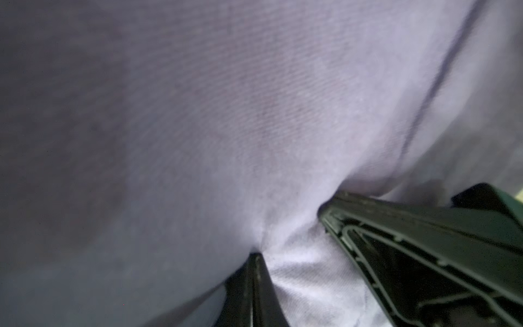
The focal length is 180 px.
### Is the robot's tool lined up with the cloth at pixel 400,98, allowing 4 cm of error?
no

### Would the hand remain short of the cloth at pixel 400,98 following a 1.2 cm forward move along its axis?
yes

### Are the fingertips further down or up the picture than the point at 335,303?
up

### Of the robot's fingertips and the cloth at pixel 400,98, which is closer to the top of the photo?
the cloth at pixel 400,98

